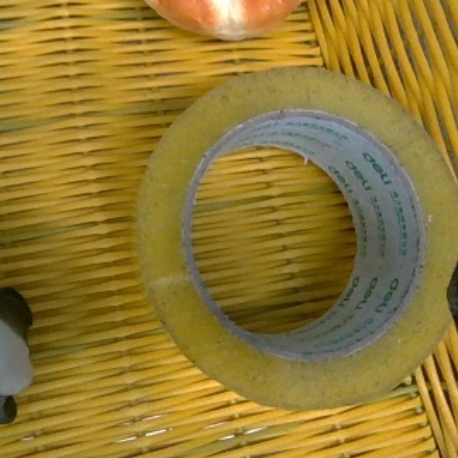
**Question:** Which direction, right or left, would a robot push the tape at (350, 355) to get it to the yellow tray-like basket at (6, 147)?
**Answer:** left

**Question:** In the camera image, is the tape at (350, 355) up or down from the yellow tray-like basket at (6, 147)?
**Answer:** down

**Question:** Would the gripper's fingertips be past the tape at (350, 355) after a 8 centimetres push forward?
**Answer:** yes

